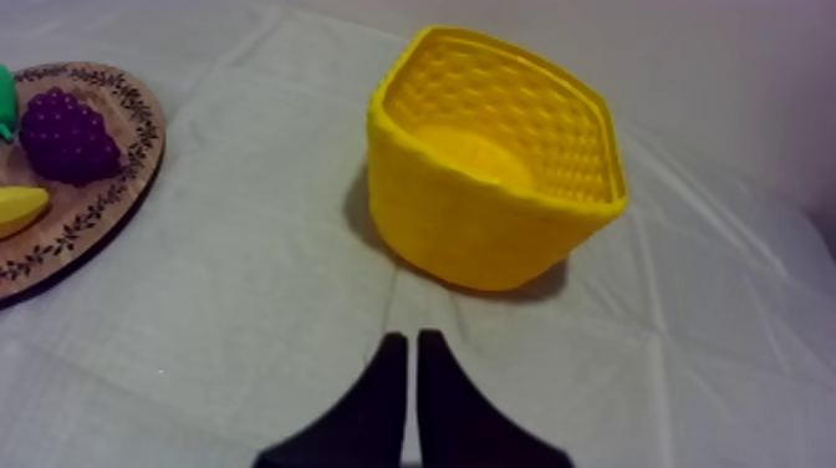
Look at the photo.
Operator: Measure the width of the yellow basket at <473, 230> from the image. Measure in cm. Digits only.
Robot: 16.1
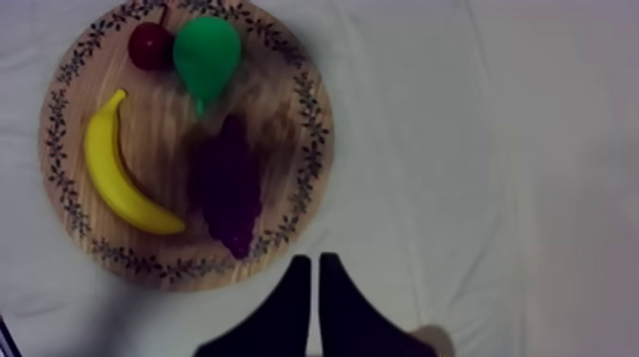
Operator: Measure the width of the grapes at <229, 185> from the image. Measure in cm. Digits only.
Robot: 6.1
